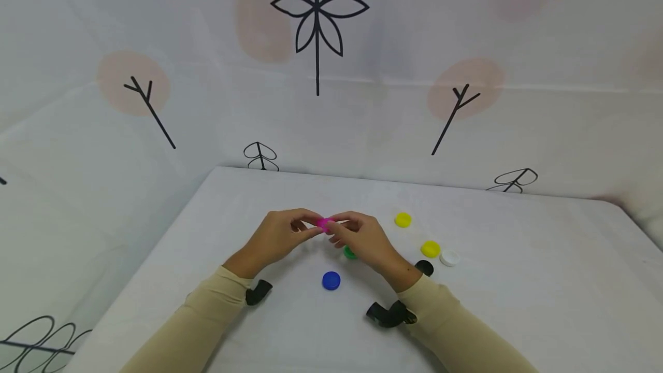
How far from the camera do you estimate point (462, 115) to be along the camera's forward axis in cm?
45.8

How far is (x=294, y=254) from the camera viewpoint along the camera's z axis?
0.48 meters

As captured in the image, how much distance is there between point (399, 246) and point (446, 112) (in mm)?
298

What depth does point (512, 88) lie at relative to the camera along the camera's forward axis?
1.344ft

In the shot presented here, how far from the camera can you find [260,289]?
0.40 m

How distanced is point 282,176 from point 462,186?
0.46 m

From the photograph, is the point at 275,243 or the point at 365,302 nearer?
the point at 275,243

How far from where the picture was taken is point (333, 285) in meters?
0.43

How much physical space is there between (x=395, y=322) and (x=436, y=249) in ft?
0.60

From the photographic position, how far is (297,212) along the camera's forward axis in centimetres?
39.8

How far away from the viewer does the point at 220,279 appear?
33.3 centimetres

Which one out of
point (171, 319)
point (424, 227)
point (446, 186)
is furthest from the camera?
point (446, 186)

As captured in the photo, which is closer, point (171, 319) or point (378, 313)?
point (171, 319)

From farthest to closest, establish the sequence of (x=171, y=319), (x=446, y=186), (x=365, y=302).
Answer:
(x=446, y=186) > (x=365, y=302) > (x=171, y=319)

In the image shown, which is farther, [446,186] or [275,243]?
[446,186]

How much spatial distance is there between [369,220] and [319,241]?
0.14 metres

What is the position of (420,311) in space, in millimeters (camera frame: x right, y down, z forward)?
(129, 183, 322)

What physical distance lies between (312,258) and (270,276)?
0.284ft

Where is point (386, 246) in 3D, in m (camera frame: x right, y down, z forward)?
(0.097, 0.100, 0.366)

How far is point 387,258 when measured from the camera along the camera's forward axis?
354mm

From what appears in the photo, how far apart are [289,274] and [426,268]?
0.820 ft

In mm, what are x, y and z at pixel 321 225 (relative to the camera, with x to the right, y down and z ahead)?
(-2, 78, 433)

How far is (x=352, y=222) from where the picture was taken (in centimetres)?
43.9
